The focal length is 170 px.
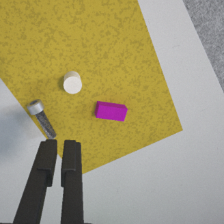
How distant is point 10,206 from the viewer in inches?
14.14

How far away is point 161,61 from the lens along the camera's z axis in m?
0.284

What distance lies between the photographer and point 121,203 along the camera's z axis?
0.427m

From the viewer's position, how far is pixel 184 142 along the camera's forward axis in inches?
14.82

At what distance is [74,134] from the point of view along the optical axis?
310 millimetres

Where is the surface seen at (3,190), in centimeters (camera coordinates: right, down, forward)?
(-23.1, 16.7, 33.4)

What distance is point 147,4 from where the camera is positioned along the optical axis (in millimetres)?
238

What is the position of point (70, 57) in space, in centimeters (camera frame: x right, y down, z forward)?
(-6.3, -8.3, 24.3)

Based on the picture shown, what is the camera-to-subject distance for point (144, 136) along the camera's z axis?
0.347 m

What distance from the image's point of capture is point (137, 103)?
30.9 centimetres

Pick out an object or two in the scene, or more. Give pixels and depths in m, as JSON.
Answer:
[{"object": "bolt", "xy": [41, 117], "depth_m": 0.257}, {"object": "block", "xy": [110, 110], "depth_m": 0.282}, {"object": "cylinder", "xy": [72, 82], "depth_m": 0.231}]
